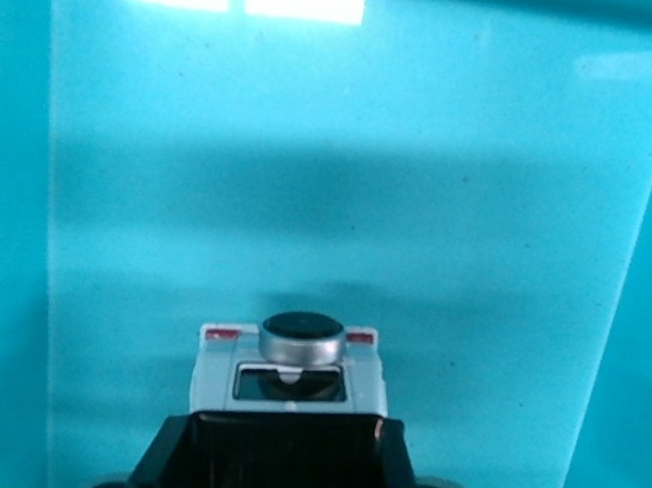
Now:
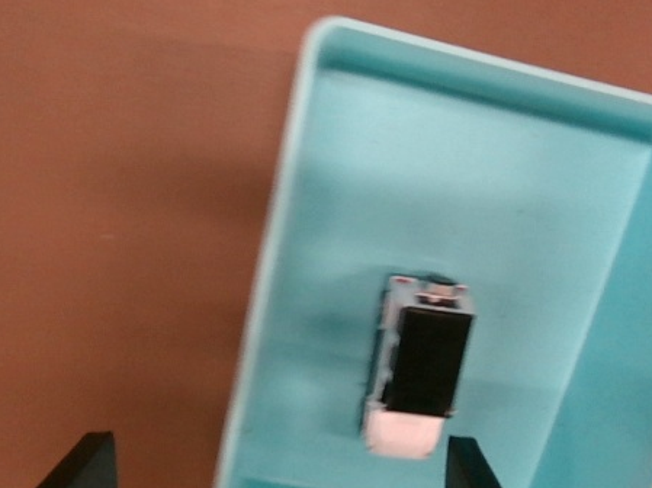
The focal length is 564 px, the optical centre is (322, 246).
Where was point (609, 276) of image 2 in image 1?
[629, 279]
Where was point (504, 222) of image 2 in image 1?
[439, 202]
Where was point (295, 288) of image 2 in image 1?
[82, 348]
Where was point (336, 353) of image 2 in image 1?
hidden
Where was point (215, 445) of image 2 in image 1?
out of view
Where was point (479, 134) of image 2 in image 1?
[376, 41]
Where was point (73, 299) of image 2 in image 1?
out of view
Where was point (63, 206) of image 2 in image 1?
out of view
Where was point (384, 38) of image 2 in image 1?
out of view
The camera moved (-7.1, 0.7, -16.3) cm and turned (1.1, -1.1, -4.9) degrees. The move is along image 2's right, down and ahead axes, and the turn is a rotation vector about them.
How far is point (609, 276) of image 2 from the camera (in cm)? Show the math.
In image 1: (629, 279)
Lens distortion: small
With the camera's turn undone = (629, 279) rotated by (-1.1, 1.1, 4.9) degrees = (639, 317)
Parallax in y = 317 - 276 = 41 px
Pixels from centre = 317 - 246 = 71 px
Depth = (focal length × move down - pixels from centre × move ahead) / parallax = (564 × 0.7 - 71 × (-16.3)) / 41 = (394.8 - (-1157.3)) / 41 = 1552.1 / 41 = 37.9 cm
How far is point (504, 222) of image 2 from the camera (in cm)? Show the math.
In image 1: (439, 202)
Lens distortion: small
With the camera's turn undone = (439, 202) rotated by (-1.1, 1.1, 4.9) degrees = (453, 223)
Parallax in x = 453 - 504 = -51 px
Pixels from centre = 453 - 322 = 131 px
Depth = (focal length × move right - pixels from centre × move ahead) / parallax = (564 × (-7.1) - 131 × (-16.3)) / (-51) = (-4004.4 - (-2135.3)) / (-51) = -1869.1 / (-51) = 36.6 cm
